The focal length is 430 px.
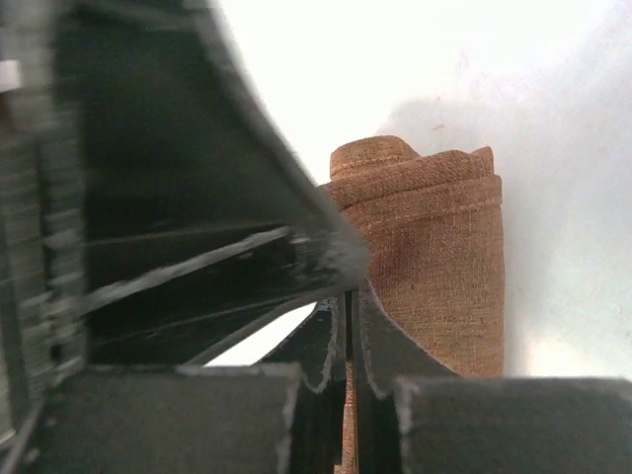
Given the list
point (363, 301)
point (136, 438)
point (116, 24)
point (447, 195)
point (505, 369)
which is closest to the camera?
point (136, 438)

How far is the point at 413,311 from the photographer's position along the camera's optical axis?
146 mm

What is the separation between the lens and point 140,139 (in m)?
0.073

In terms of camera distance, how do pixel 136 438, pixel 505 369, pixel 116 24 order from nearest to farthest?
pixel 136 438, pixel 116 24, pixel 505 369

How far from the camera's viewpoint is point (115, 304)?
0.081 m

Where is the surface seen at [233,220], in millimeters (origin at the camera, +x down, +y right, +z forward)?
(-3, -17, 88)

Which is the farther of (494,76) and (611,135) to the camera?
(494,76)

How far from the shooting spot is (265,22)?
249 millimetres

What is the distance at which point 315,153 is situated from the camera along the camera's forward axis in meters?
0.224

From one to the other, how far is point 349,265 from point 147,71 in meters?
0.064

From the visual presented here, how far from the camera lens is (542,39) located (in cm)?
16.2

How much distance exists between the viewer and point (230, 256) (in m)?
0.091

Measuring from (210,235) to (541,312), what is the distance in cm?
13.2

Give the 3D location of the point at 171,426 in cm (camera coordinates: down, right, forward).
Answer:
(1.4, -1.0, 3.2)

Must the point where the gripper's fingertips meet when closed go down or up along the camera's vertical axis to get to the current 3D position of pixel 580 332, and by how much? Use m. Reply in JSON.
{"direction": "down", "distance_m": 0.018}

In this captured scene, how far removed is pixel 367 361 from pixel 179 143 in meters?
0.052

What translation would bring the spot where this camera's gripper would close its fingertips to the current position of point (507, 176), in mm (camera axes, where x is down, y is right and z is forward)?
(-42, 66, 18)

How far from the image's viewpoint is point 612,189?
14.5 centimetres

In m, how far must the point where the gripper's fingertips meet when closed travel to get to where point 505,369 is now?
0.074

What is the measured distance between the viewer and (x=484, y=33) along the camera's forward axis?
175mm

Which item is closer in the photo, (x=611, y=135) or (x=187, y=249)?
(x=187, y=249)

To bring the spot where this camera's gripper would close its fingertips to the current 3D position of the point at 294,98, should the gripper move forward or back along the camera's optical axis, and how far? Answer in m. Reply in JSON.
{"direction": "forward", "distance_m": 0.085}

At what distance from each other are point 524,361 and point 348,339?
0.336ft

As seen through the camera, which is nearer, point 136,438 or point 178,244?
point 136,438

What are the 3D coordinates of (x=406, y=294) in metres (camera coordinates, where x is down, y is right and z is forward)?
(0.020, 0.031, 0.146)

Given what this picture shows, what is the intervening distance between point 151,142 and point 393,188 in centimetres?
8.4

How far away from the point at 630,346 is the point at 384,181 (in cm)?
10.5
